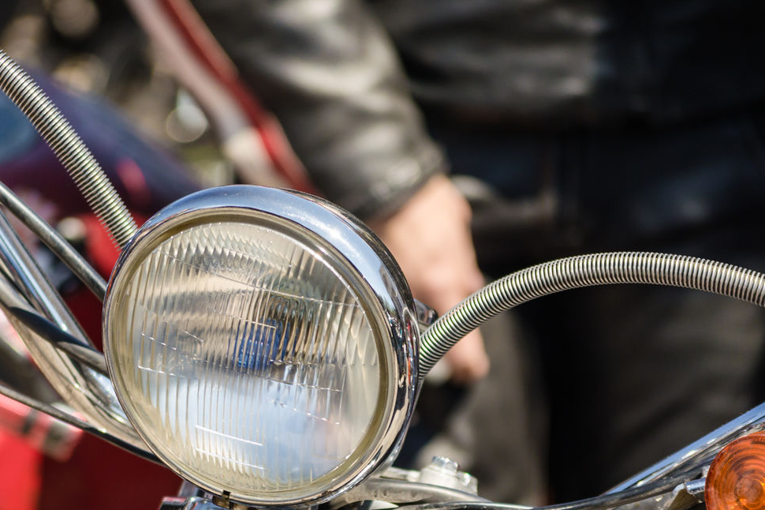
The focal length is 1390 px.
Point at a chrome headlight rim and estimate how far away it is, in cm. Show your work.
Position in the image: (348, 268)
Edge pixels: (212, 189), (397, 452)
Apparent size = sqrt((397 - 212)**2 + (452 - 189)**2) = 322 px
Actual size ~ 16.8 cm
Depth = focal length * actual size / apparent size = 1390 * 16.8 / 322 = 72.5 cm
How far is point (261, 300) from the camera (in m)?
0.749
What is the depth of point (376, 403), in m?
0.732
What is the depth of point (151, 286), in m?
0.766
